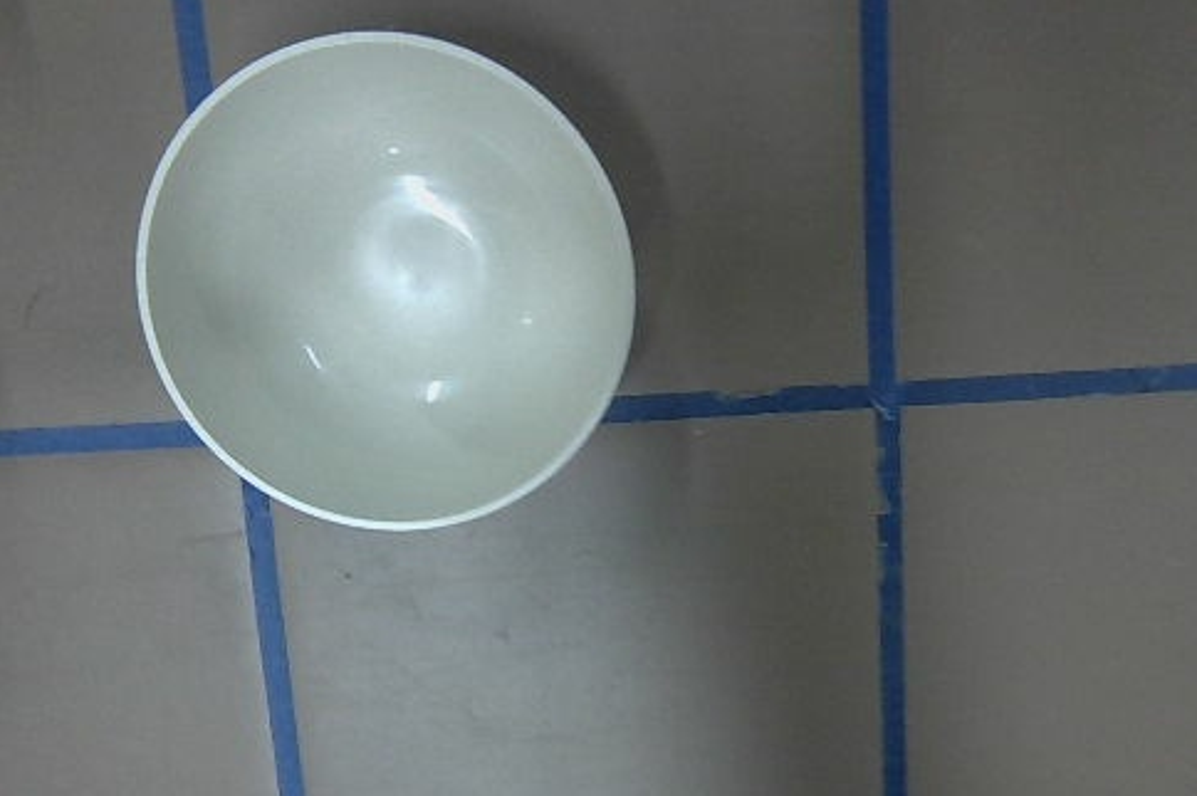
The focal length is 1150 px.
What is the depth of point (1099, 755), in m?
0.468
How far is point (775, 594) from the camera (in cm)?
44.8
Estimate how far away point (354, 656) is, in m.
0.446
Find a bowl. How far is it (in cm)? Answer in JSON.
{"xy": [387, 285], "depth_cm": 41.5}
